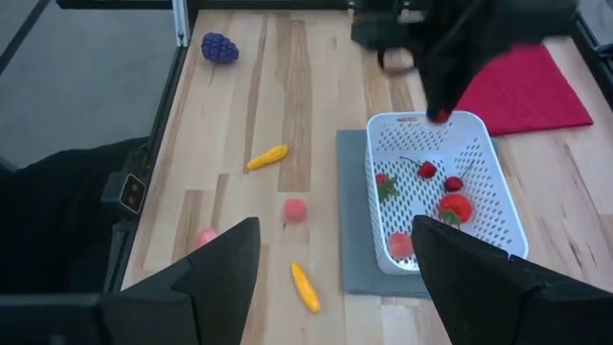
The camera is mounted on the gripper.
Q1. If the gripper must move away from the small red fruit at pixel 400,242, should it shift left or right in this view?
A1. left

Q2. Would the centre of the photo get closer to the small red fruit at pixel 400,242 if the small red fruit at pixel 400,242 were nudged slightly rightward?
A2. no

